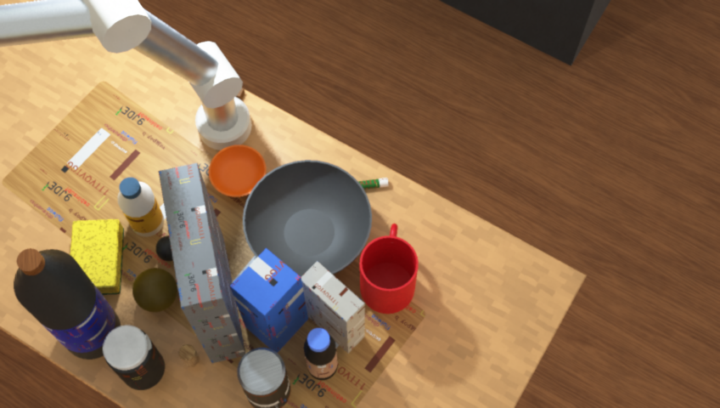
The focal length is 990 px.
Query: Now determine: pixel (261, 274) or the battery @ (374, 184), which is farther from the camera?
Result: the battery @ (374, 184)
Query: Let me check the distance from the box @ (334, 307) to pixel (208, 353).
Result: about 0.22 metres
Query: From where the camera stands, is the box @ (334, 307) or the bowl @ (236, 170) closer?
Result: the box
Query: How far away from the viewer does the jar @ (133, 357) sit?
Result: about 1.36 metres
